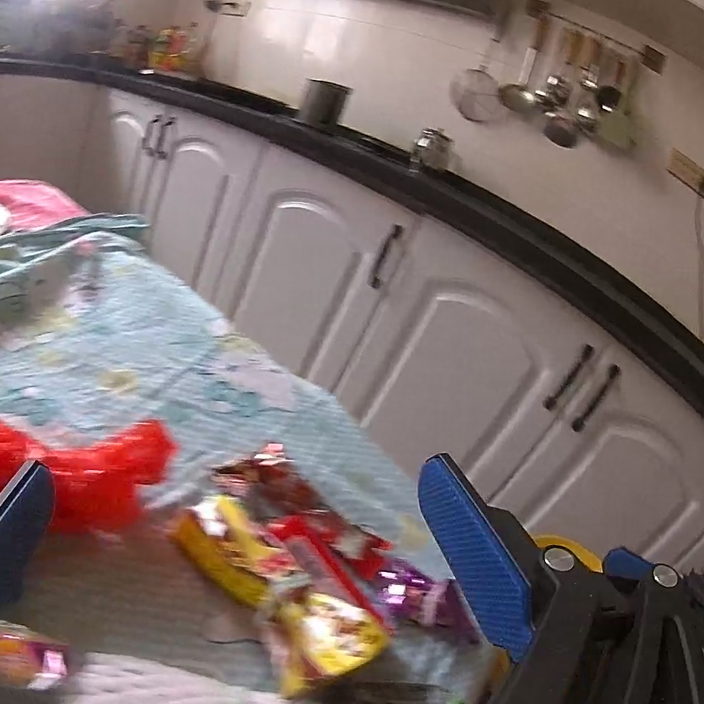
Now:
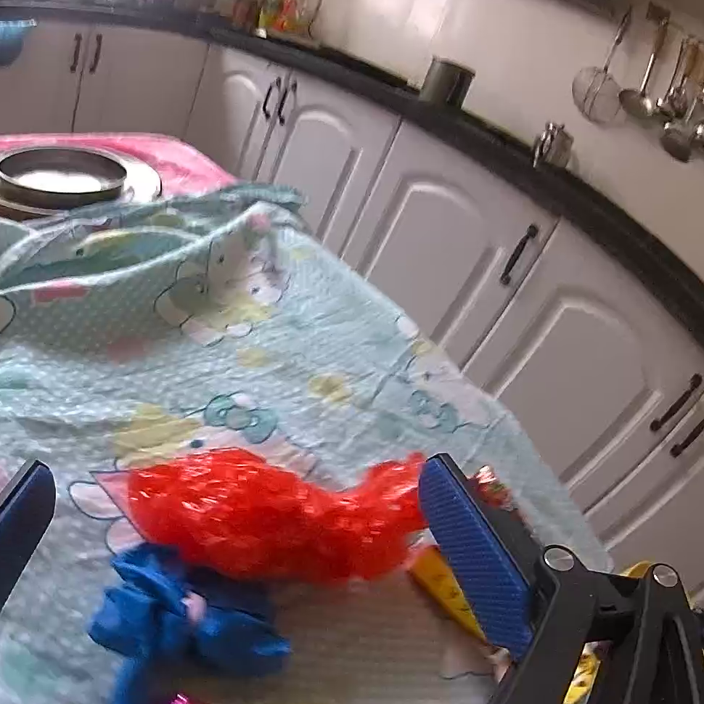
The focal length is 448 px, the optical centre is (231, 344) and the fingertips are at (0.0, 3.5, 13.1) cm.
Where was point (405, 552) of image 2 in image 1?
[144, 507]
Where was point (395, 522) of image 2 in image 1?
[117, 474]
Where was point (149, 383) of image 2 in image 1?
out of view
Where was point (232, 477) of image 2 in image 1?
out of view
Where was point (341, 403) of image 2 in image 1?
[129, 393]
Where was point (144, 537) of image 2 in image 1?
out of view
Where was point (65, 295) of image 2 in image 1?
out of view
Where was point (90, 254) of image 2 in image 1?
out of view
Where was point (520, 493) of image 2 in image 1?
[331, 470]
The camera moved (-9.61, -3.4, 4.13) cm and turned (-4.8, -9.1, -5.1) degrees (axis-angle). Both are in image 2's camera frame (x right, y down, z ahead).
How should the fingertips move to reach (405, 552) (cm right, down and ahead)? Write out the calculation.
Match in image 1: (144, 507)
Lens distortion: too large to triangulate
Depth ≈ 17.0 cm
Right of the camera ≈ 7.6 cm
Down from the camera ≈ 9.1 cm
From the fingertips = (right, down, depth) - fingertips = (7.6, 9.1, 17.0) - (0.0, 3.5, 13.1) = (7.6, 5.6, 3.9) cm
Would the fingertips close on that exact spot? no
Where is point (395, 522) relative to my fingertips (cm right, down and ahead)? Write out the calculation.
Match in image 1: (117, 474)
Lens distortion: too large to triangulate
Depth ≈ 16.4 cm
Right of the camera ≈ 6.7 cm
Down from the camera ≈ 7.3 cm
From the fingertips = (right, down, depth) - fingertips = (6.7, 7.3, 16.4) - (0.0, 3.5, 13.1) = (6.7, 3.8, 3.3) cm
Would the fingertips close on that exact spot? no
